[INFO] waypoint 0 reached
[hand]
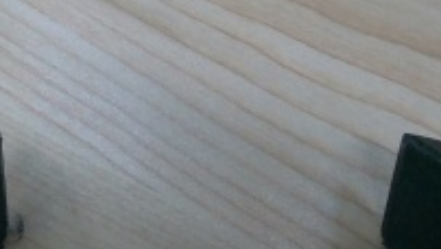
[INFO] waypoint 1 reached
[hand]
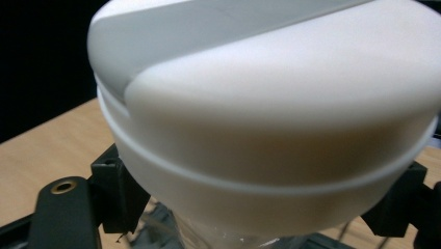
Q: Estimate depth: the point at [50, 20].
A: Depth: 590 mm.
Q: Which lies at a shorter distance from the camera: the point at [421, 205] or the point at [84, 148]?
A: The point at [421, 205] is the nearer one.
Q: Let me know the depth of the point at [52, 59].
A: Roughly 624 mm from the viewpoint.
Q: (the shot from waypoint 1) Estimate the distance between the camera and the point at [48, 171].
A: The camera is 341 mm from the point at [48, 171].
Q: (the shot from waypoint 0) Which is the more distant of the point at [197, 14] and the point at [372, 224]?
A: The farther one is the point at [197, 14].
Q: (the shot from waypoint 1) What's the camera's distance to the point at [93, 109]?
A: About 490 mm from the camera.
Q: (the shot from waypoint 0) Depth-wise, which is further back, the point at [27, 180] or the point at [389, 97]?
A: That's the point at [389, 97].
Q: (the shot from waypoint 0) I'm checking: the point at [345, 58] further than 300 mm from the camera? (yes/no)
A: no
